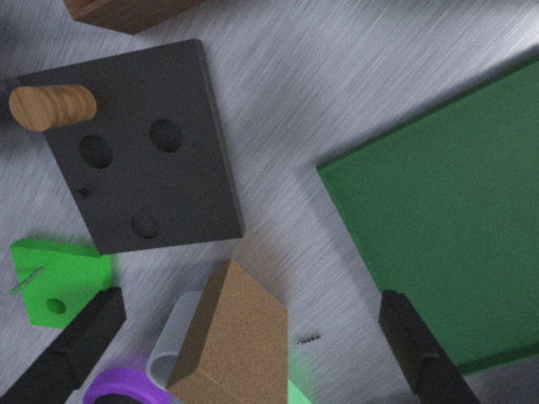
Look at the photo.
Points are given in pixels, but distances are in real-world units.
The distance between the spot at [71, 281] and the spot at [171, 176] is 14 cm.
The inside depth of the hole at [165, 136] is 1 cm.
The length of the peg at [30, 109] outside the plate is 4 cm.
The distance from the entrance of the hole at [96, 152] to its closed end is 1 cm.
